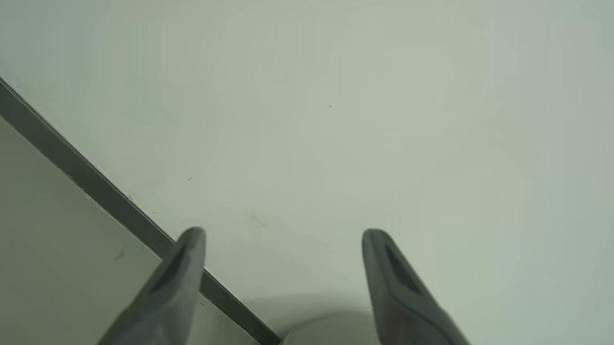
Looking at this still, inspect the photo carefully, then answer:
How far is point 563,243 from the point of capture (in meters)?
0.701

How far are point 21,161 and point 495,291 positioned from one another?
89.5 centimetres

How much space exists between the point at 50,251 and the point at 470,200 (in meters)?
0.687

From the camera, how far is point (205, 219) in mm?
719

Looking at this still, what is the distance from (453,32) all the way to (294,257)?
46.0 centimetres

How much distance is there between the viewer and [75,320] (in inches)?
21.70

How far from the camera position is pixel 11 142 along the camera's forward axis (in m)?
0.613

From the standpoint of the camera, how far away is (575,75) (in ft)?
1.838

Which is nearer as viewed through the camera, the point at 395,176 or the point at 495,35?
the point at 495,35

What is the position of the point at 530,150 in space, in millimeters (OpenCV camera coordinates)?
(342, -33, 620)

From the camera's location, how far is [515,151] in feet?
2.039

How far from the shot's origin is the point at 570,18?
52.6 cm

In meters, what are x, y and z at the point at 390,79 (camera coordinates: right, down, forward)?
(0.117, -0.129, 0.578)

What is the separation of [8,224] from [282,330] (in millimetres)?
589

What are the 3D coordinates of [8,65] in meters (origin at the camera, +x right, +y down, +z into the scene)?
(-0.454, -0.165, 0.585)

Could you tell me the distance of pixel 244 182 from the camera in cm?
67.4

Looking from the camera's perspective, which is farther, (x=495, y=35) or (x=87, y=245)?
(x=87, y=245)

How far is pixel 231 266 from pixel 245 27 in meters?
0.454

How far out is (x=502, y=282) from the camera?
757 millimetres

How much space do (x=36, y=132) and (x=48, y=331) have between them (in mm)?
331
